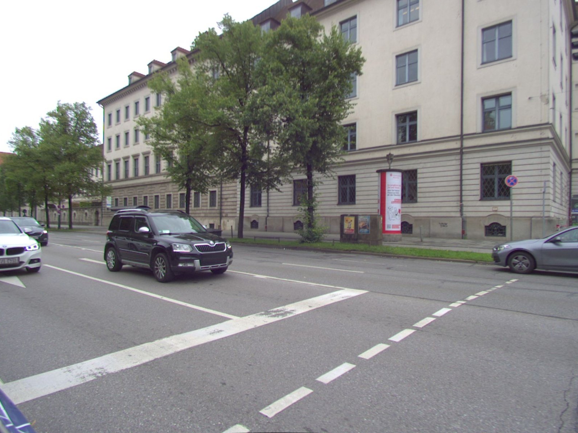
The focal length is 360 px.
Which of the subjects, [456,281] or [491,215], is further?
[491,215]

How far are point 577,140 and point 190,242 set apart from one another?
36.3 metres

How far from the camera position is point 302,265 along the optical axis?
12132 millimetres

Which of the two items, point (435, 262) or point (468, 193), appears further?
point (468, 193)

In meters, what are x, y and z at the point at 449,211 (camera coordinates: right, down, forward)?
(10.36, -0.29, 23.57)

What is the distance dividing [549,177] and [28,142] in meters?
56.4

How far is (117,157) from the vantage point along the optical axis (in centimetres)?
5522

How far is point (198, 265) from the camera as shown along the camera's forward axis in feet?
27.7

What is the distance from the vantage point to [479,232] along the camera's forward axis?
22342 millimetres

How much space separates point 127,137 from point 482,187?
48.7 meters

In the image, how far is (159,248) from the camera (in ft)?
26.9

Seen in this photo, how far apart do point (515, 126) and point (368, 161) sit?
9333 mm

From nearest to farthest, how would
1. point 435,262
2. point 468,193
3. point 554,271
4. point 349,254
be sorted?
point 554,271
point 435,262
point 349,254
point 468,193

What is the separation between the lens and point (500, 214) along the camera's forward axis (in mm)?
21757

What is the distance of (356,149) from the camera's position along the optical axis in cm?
3095

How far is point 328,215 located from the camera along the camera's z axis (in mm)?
29624

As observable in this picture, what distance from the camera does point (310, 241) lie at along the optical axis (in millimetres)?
19436

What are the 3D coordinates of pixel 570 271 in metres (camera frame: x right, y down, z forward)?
(7.54, 1.44, 9.89)

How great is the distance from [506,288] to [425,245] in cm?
1176

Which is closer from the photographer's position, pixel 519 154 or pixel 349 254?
pixel 349 254

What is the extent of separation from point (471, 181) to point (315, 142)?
11.3 meters

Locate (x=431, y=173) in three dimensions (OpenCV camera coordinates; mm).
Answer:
(9508, -2833, 24359)

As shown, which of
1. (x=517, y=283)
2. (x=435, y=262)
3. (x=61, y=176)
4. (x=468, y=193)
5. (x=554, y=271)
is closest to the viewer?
(x=517, y=283)
